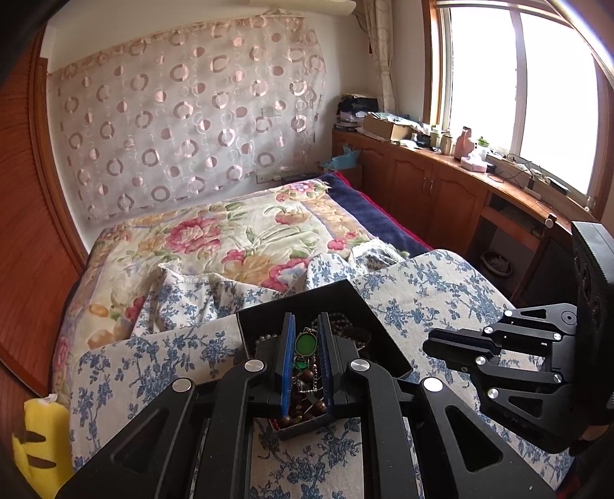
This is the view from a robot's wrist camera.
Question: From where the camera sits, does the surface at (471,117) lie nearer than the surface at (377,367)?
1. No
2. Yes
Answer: 1

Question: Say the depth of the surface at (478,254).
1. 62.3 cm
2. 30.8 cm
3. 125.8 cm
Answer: 3

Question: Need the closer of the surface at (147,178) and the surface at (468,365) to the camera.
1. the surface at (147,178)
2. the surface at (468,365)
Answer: 2

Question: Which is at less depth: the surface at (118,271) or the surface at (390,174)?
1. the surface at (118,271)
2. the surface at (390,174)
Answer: 1

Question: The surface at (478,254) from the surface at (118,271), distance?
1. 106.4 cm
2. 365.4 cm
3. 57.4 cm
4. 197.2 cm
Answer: 4

